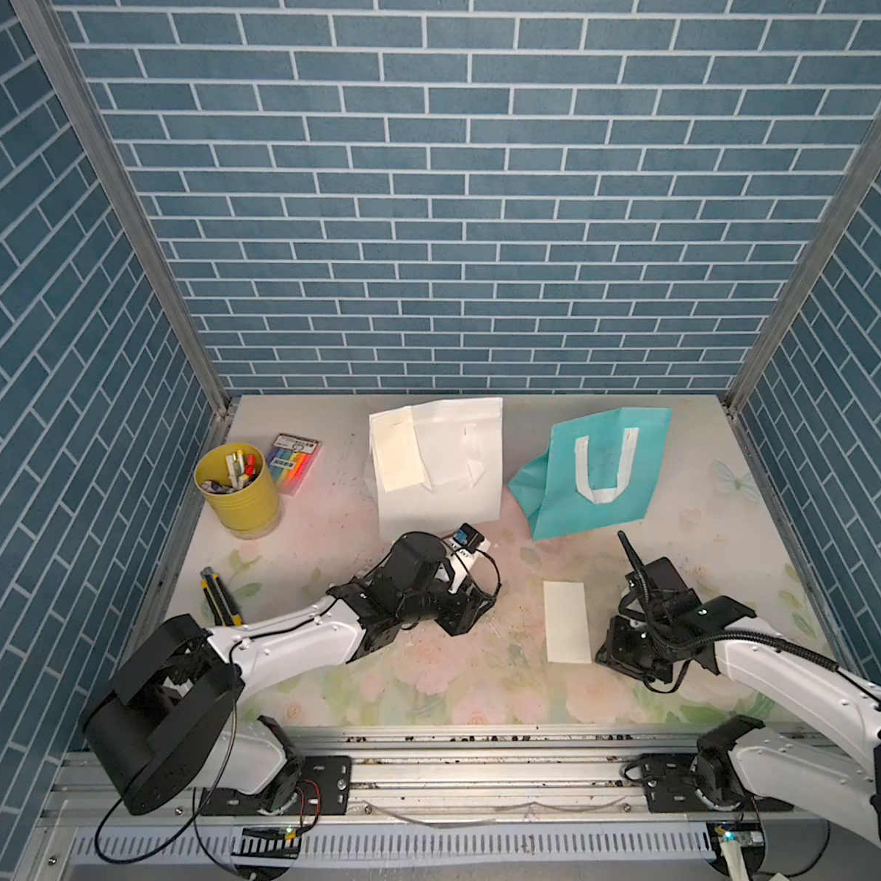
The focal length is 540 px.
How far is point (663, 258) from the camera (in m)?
1.00
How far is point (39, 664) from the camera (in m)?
0.73
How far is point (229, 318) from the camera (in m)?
1.10
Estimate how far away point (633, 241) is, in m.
0.97
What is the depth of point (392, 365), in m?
1.20
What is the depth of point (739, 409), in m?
1.27
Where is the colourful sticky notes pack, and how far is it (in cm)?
(291, 459), 111.0 cm
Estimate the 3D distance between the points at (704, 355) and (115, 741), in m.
1.19
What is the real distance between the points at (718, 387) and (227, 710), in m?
1.19
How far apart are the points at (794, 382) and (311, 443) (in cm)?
97.9
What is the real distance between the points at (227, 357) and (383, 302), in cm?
38.0
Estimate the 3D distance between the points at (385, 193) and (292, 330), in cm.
36.3
